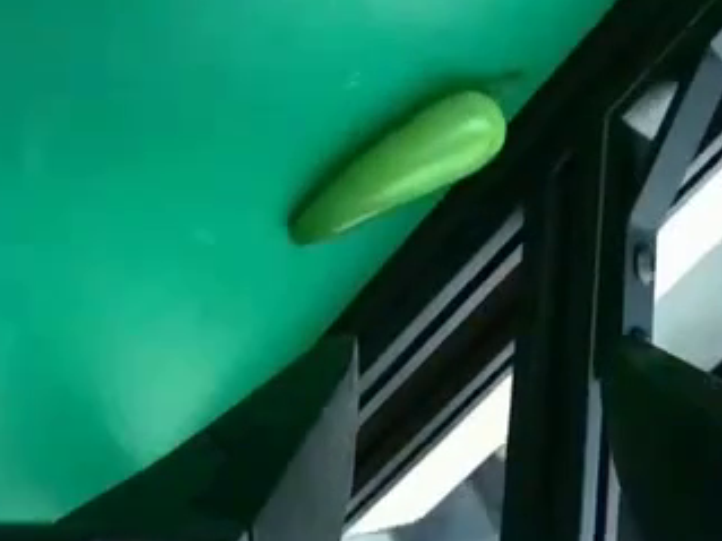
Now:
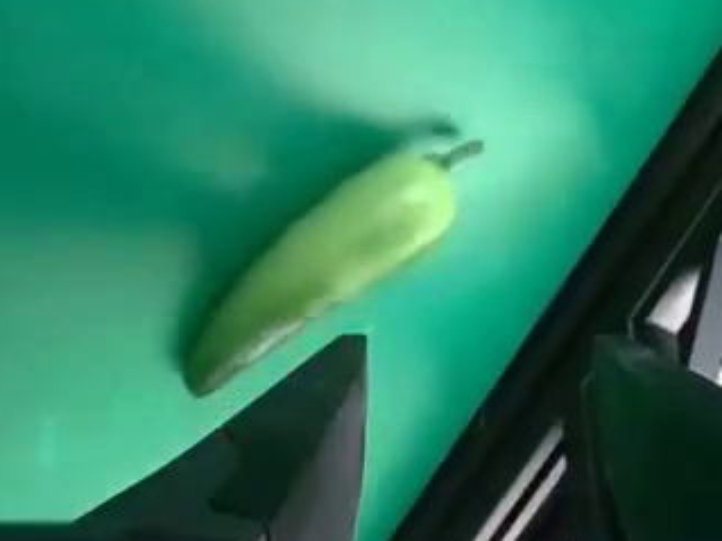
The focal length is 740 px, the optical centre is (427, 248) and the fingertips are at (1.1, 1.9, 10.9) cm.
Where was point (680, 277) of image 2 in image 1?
[655, 88]
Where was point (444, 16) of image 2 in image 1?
out of view
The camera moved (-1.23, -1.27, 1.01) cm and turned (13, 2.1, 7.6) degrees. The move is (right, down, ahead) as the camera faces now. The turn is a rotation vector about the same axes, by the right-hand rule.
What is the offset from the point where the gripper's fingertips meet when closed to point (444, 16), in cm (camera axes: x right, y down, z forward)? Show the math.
Same point in image 1: out of view, so can't triangulate
Depth by eye ≈ 11.4 cm
Right of the camera = (x − centre x) × depth / focal length = (444 − 427) × 11.4 / 740 = 0.3 cm
Down from the camera = (y − centre y) × depth / focal length = (16 − 248) × 11.4 / 740 = -3.6 cm
Offset = (right, down, depth) − fingertips = (0.3, -3.6, 11.4) − (1.1, 1.9, 10.9) = (-0.8, -5.5, 0.5) cm
Between the fingers? no
